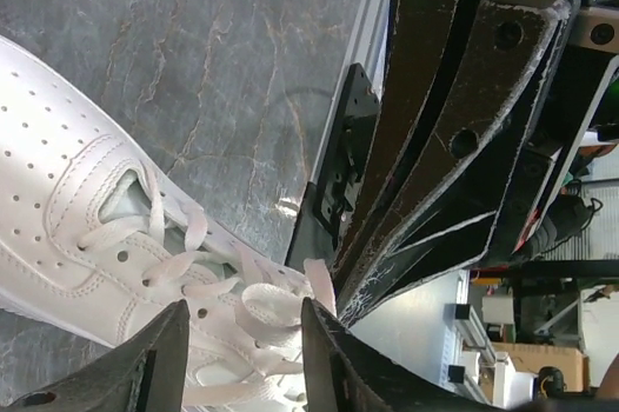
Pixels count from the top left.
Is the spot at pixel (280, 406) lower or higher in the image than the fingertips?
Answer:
lower
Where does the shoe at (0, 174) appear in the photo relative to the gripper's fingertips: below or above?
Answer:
above
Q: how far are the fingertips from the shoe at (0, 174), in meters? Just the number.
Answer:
0.09
